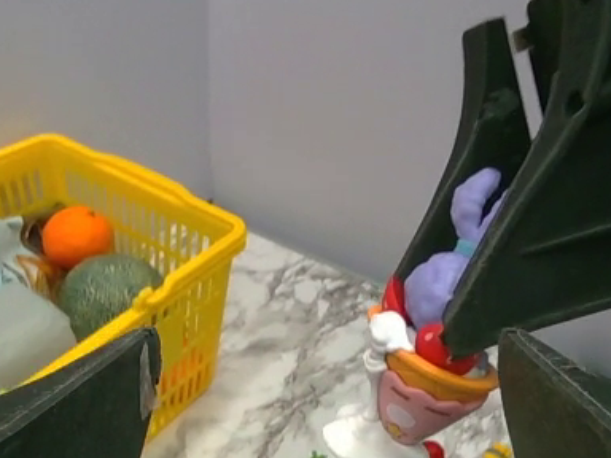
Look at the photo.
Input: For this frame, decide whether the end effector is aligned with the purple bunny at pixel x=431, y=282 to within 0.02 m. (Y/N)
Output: N
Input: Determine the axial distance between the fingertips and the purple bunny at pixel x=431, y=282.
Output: Estimated 0.044 m.
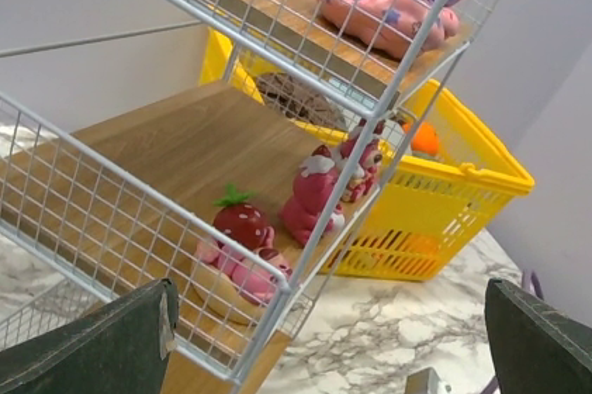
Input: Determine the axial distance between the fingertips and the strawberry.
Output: Estimated 0.117 m.
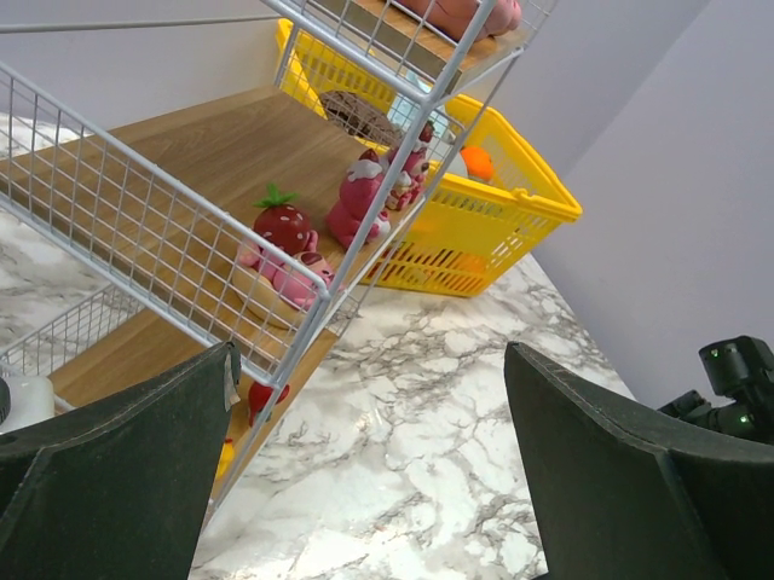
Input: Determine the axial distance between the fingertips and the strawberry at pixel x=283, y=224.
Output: Estimated 0.108 m.
